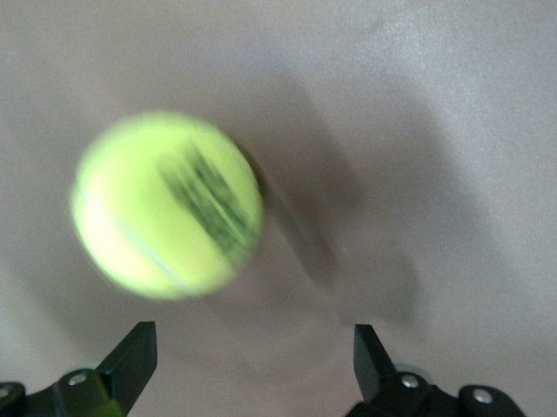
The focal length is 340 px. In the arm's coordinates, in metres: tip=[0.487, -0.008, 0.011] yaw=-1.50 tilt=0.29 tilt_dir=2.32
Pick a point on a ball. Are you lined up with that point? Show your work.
Ball: at (167, 204)
Where the gripper would land: (266, 313)
Offset right in the image: about -0.024 m
Offset up in the image: about 0.072 m
Image right, in the arm's axes = (cos(yaw), sin(yaw)) = (cos(-1.50), sin(-1.50)) = (0.071, -0.997)
Image up, in the arm's axes = (-sin(yaw), cos(yaw)) = (0.997, 0.071)
Move = offset right * image right + offset up * image up = -0.024 * (0.071, -0.997) + 0.072 * (0.997, 0.071) = (0.070, 0.029) m
Target = tip + move = (0.487, -0.008) + (0.070, 0.029) = (0.557, 0.021) m
Length of the move = sqrt(0.070^2 + 0.029^2) = 0.076 m
Lined up (within 0.02 m)? 0.076 >= 0.02, so no
